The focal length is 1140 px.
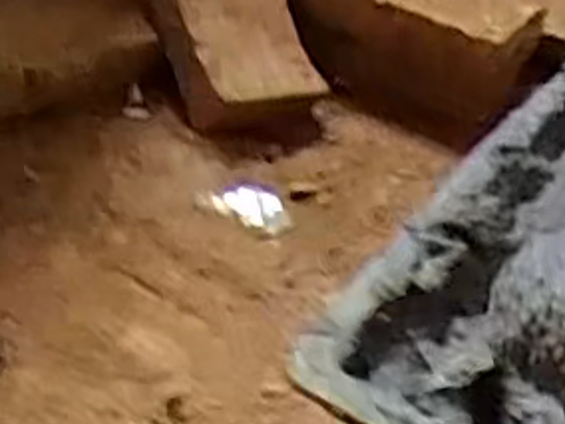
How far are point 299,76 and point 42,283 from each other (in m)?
0.298

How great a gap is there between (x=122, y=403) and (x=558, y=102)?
0.378m

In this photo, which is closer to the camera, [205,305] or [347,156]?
[205,305]

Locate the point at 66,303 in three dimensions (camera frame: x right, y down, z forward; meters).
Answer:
(-0.156, 0.066, 0.828)

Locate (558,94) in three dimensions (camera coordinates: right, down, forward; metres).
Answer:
(0.203, -0.087, 0.838)

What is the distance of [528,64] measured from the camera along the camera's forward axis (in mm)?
1048

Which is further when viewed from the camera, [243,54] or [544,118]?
[243,54]

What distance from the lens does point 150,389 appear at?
29.96 inches

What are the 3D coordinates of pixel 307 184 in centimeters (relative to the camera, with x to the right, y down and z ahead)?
(2.1, -2.3, 94.3)

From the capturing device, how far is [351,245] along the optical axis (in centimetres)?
89.0

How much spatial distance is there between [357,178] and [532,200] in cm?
20.3

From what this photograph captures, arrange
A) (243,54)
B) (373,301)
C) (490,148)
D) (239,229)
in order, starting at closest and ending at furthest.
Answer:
(373,301)
(490,148)
(239,229)
(243,54)

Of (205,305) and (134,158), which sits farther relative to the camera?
(134,158)

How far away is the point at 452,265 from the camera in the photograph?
701 millimetres

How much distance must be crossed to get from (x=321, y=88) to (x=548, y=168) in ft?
0.872

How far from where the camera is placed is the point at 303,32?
100.1 centimetres

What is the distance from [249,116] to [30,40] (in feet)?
0.651

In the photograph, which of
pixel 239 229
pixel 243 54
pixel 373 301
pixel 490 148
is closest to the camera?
pixel 373 301

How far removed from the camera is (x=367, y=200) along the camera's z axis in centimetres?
94.0

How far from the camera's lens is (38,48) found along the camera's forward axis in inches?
38.42

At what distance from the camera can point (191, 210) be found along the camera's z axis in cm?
90.7

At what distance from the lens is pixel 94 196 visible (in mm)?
924

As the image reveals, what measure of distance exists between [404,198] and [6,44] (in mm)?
364
